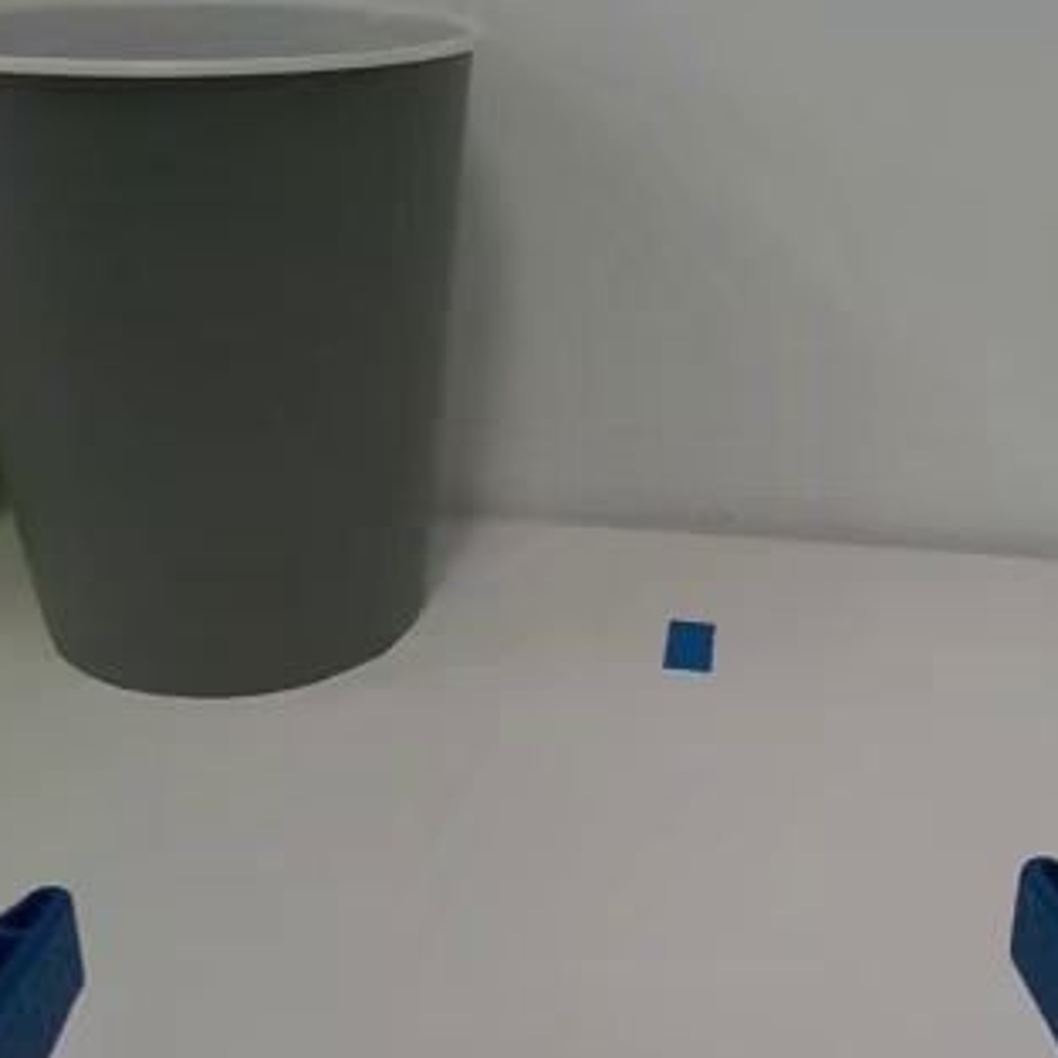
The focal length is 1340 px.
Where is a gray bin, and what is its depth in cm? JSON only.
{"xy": [201, 319], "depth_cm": 41.8}
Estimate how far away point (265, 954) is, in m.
0.38
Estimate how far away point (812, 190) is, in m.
0.56
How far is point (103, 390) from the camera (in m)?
0.43
